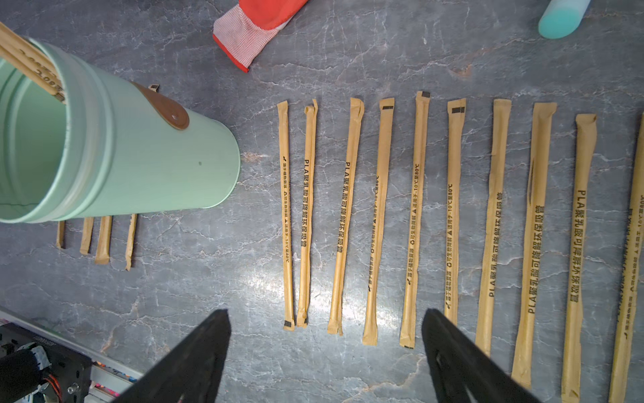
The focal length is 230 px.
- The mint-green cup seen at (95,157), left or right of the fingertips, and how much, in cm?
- Looks like 13.7 centimeters to the left.
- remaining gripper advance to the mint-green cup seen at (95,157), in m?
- Roughly 0.066 meters.
